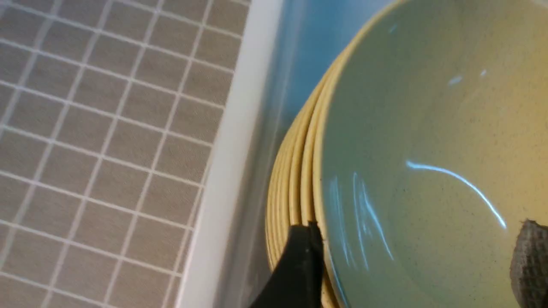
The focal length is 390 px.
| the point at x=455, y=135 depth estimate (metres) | 0.22 |
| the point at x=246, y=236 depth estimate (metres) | 0.26 |
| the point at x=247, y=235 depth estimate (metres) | 0.25 |
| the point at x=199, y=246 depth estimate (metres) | 0.22 |
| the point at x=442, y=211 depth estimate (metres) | 0.22 |
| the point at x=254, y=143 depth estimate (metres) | 0.24 |
